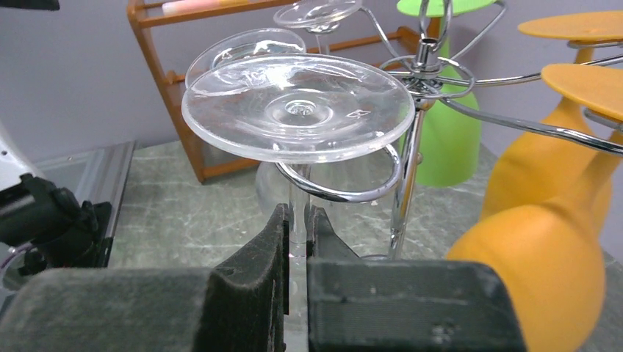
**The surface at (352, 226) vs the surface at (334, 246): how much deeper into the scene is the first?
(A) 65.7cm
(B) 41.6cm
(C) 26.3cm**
B

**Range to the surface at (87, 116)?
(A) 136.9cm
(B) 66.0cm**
B

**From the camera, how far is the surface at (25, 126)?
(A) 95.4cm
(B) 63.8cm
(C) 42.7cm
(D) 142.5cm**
B

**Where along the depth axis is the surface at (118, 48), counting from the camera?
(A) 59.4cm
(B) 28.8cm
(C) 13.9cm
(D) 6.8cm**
A

